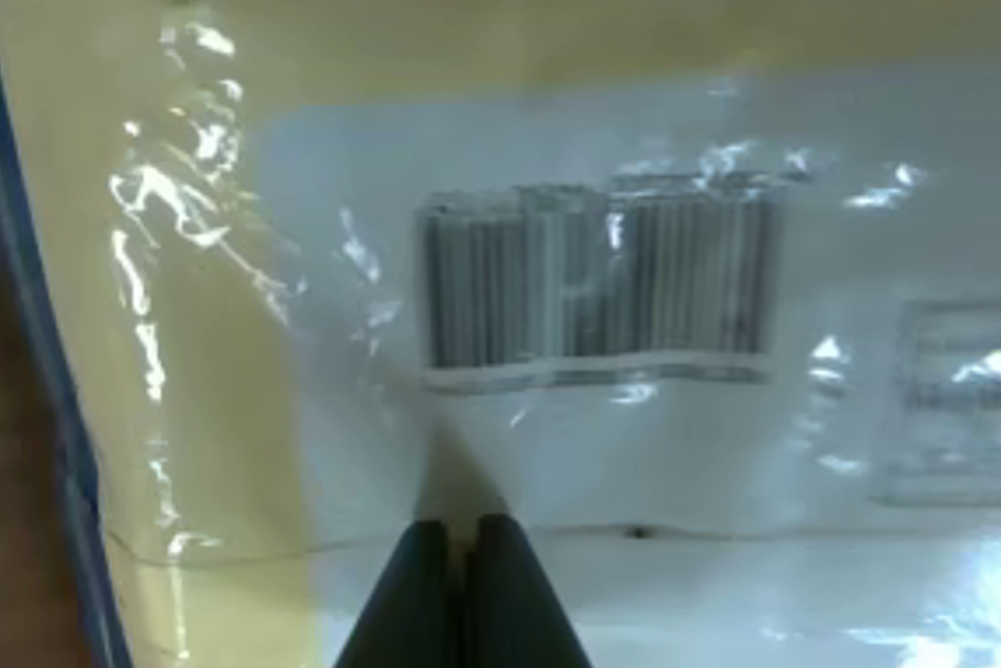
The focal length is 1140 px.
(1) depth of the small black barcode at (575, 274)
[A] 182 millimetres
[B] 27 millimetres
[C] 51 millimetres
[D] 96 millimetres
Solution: [D]
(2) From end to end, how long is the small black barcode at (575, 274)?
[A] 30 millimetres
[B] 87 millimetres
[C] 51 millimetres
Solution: [A]
